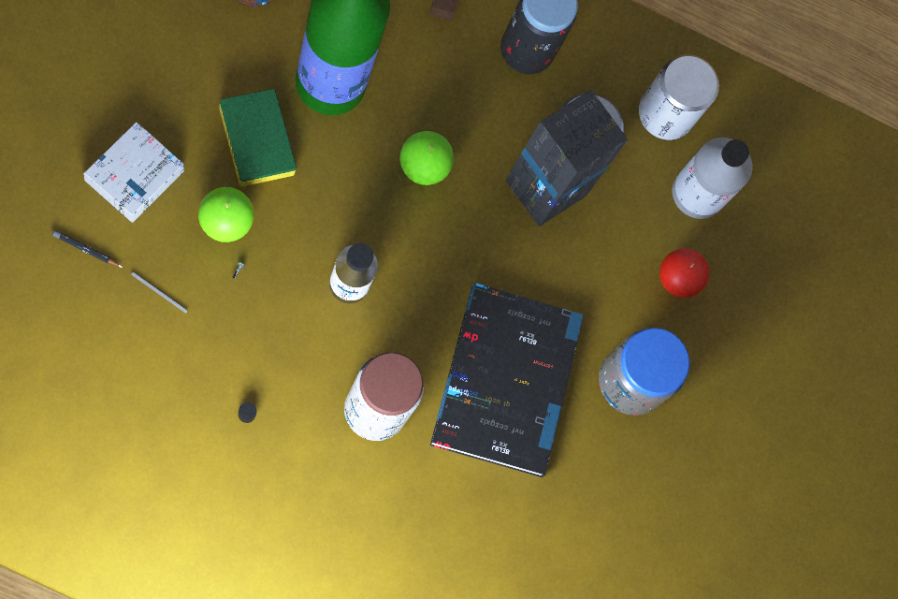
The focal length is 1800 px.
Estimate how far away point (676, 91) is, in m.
2.179
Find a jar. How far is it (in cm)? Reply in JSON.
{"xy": [383, 396], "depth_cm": 197.8}
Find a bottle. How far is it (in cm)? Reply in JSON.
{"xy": [712, 177], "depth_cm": 214.9}
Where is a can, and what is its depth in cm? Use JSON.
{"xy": [678, 96], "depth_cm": 217.7}
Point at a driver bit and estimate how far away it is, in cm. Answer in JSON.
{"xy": [159, 292], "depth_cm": 212.0}
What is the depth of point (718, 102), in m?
2.306
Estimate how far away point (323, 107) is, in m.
2.193
